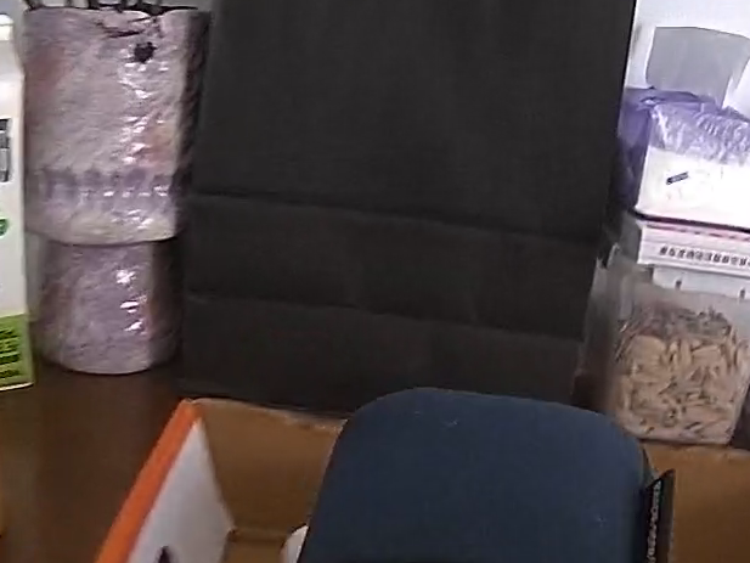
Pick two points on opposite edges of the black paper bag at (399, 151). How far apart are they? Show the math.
True size: about 24.9 cm
Endpoints: (200, 125), (609, 180)
Apparent size = sqrt((609 - 200)^2 + (180 - 125)^2) = 413 px
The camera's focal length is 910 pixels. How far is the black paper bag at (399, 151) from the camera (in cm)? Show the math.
Distance from the camera = focal length * true size / apparent size = 910 * 24.9 / 413 = 54.9 cm
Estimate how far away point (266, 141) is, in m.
0.527
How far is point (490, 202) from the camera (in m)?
0.538
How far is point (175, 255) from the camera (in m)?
0.576
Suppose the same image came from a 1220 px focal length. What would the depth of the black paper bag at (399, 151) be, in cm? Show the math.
Distance from the camera = focal length * true size / apparent size = 1220 * 24.9 / 413 = 73.6 cm
